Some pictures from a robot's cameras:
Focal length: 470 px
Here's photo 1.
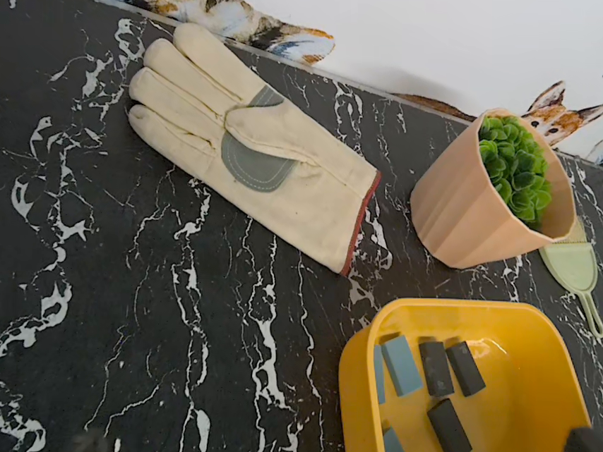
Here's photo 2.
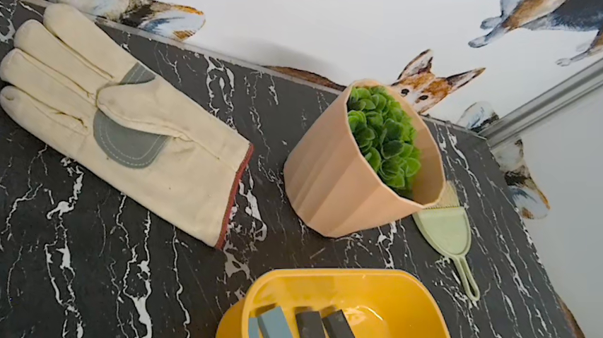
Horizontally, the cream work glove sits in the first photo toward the left.
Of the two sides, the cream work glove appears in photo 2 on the left.
